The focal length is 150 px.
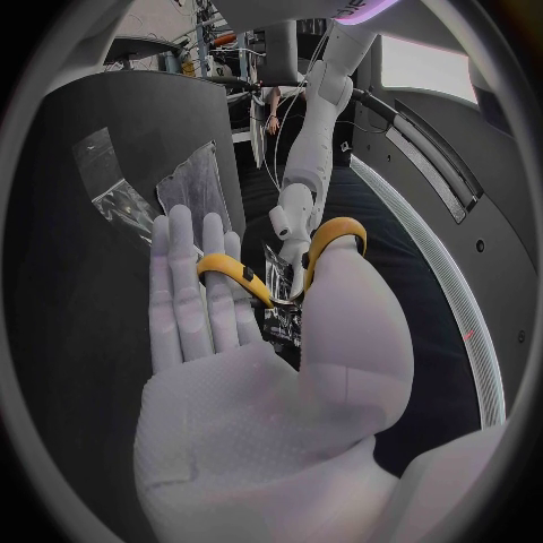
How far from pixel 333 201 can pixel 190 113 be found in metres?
1.712

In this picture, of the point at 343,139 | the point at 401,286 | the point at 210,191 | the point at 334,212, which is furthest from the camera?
the point at 343,139

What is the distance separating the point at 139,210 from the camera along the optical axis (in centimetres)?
16.1

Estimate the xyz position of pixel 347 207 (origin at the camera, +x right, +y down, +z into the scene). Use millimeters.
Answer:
(930, -584, 1563)

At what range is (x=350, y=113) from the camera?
180.1 centimetres

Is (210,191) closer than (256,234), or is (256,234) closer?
(210,191)

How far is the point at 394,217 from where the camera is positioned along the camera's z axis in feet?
4.664

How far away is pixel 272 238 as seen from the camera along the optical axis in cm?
131.1

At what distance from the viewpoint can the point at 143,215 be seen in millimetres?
165

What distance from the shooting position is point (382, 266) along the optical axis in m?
1.075

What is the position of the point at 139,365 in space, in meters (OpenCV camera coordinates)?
(-0.202, 0.121, 0.172)

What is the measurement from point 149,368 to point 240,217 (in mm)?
640

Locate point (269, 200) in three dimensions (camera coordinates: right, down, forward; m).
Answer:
(0.026, -0.649, 1.699)

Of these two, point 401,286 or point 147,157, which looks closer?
point 147,157

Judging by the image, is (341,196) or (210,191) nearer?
(210,191)

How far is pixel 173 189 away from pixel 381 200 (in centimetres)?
227.7

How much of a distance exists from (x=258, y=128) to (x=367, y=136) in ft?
5.552

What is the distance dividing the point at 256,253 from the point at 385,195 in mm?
1772

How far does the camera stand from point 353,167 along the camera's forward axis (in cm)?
218.3

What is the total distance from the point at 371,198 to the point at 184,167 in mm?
2182

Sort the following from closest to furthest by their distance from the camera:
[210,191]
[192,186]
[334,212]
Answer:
[192,186]
[210,191]
[334,212]

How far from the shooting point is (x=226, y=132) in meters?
0.514

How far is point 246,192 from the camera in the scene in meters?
1.885
